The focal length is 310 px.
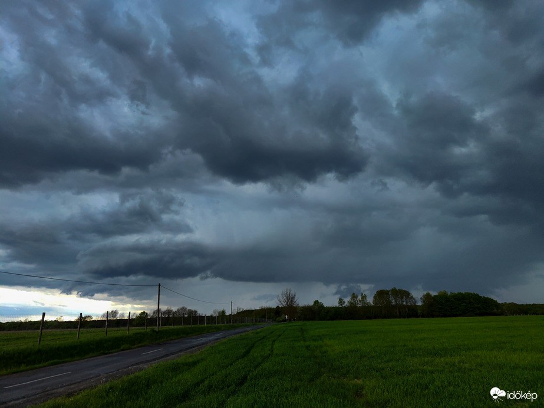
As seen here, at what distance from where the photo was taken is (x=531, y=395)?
261 inches

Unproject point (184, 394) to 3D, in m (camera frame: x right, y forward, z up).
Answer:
(-2.38, 8.32, -5.18)

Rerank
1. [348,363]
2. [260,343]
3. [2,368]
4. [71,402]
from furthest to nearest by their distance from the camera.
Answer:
[260,343], [2,368], [348,363], [71,402]

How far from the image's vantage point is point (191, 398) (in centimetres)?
782

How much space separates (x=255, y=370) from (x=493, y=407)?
24.4 ft

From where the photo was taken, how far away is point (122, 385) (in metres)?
9.52

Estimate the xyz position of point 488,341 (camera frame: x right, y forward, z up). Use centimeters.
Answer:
(1267, 1788, -806)

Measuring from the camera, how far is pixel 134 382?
10.1 m

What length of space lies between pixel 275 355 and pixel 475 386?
32.1ft

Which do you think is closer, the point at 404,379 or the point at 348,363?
the point at 404,379

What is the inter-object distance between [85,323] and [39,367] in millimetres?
65451

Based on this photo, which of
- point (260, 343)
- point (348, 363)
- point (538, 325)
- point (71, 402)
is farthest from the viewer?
point (538, 325)

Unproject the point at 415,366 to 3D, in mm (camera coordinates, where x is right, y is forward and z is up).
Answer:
(4956, 10516, -5596)

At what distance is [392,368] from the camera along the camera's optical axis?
1056cm

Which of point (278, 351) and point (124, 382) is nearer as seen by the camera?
point (124, 382)

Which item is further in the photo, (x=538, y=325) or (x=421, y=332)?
(x=538, y=325)

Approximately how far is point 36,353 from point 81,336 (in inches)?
832

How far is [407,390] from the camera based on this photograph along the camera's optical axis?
302 inches

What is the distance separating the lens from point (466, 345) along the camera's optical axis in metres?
16.4

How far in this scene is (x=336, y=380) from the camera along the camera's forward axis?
9.07 m

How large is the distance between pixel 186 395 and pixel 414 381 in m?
6.23

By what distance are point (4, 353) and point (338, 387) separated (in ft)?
69.8

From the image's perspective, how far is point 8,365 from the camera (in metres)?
18.0
